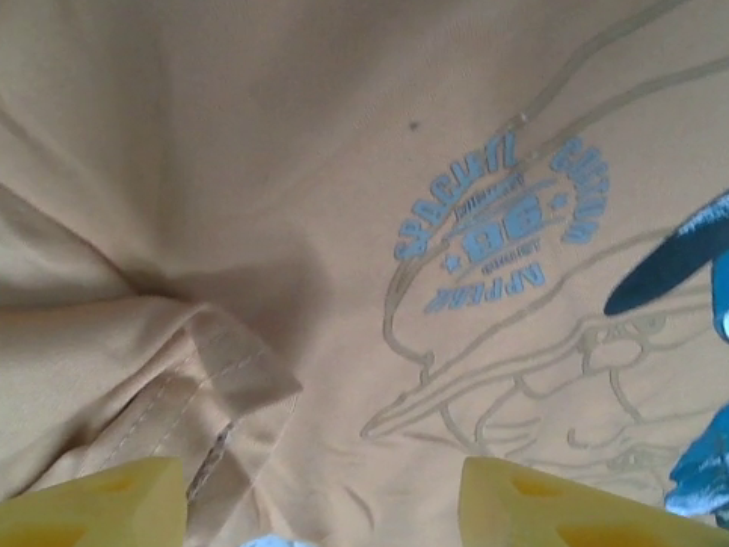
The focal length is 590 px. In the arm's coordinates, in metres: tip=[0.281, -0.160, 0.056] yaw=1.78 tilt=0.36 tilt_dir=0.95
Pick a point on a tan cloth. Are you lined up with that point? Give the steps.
Tan cloth: pixel (124, 129)
Spot straight below the gripper: (267, 295)
Gap right in the image ≈ -0.021 m
Gap up in the image ≈ 0.042 m
Image right, in the arm's axes = (cos(yaw), sin(yaw)) = (cos(1.78), sin(1.78)) = (-0.208, 0.978)
Image up, in the arm's axes = (-sin(yaw), cos(yaw)) = (-0.978, -0.208)
Move = gap right * image right + gap up * image up = -0.021 * (-0.208, 0.978) + 0.042 * (-0.978, -0.208) = (-0.037, -0.029) m
Goal = tip + move = (0.281, -0.160) + (-0.037, -0.029) = (0.244, -0.189) m
Length of the move = sqrt((-0.037)^2 + (-0.029)^2) = 0.047 m
Lined up (within 0.02 m)? 0.047 >= 0.02, so no
